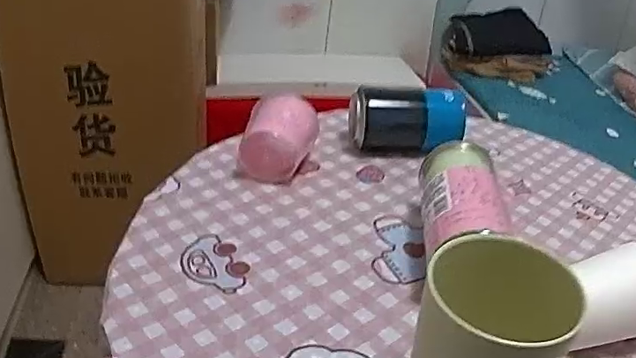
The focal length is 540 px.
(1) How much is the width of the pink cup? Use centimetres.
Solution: Roughly 6.3 cm
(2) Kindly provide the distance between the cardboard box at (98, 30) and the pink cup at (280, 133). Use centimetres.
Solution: Roughly 73.2 cm
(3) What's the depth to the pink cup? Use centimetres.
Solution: Roughly 47.2 cm
